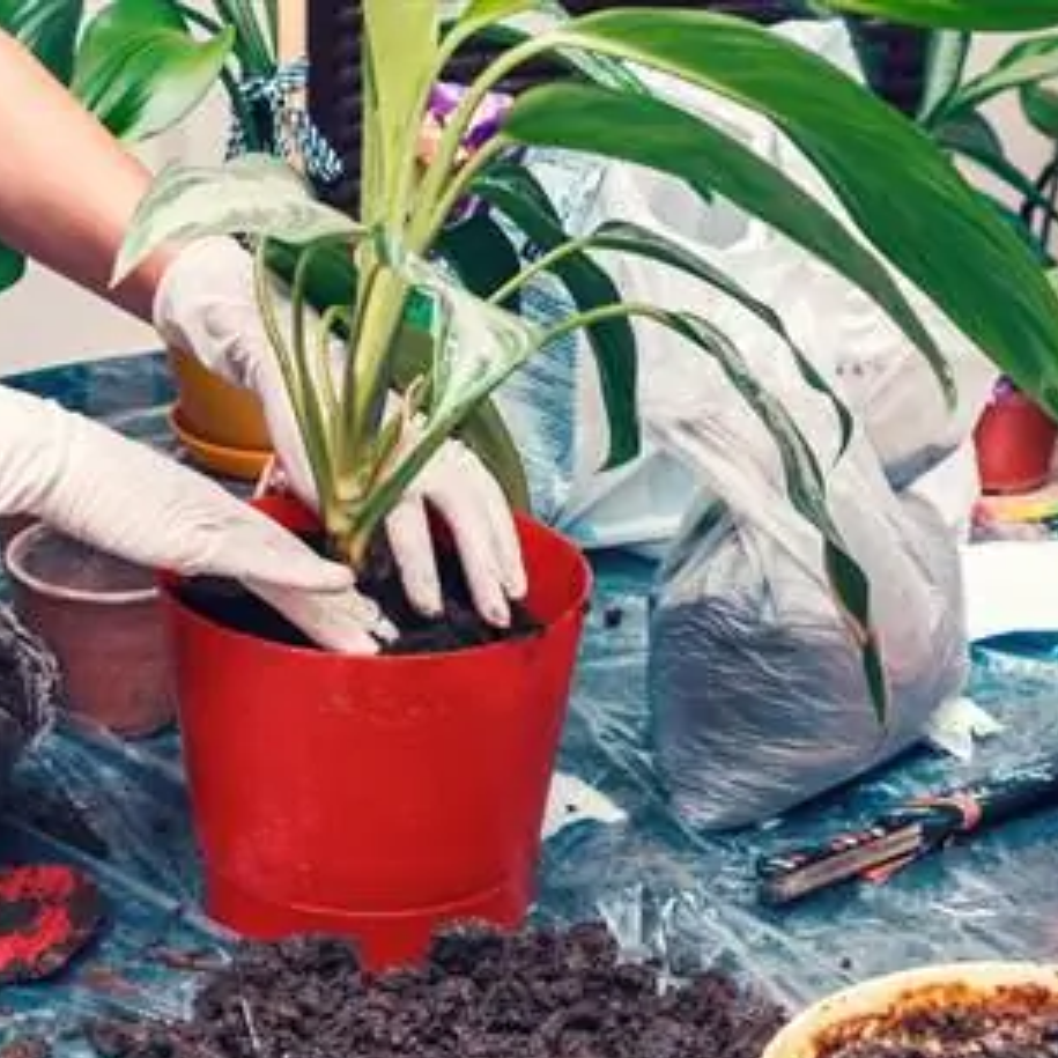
Would you mind estimating how wide the red plastic pot located at <376, 768> is?
Approximately 0.17 meters.
Give me the depth of the white latex glove located at <119, 504>.
1.44 meters from the camera.
